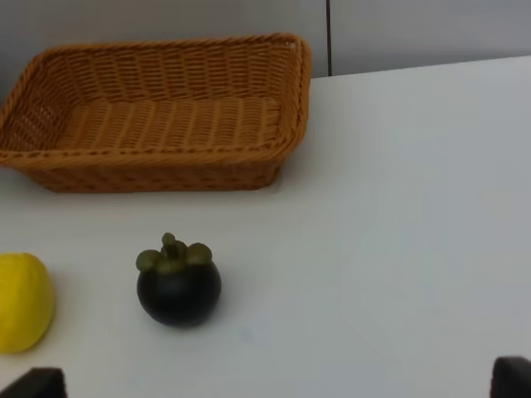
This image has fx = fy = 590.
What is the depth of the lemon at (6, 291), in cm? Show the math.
True span ≈ 7.3 cm
Opposite edges: (6, 253), (6, 352)
Apparent span = 352 − 253 = 99 px
Distance from the camera = focal length × true span / apparent span = 590 × 7.3 / 99 = 43.5 cm
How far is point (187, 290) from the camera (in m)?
0.421
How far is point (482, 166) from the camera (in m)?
0.542
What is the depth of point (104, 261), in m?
0.517
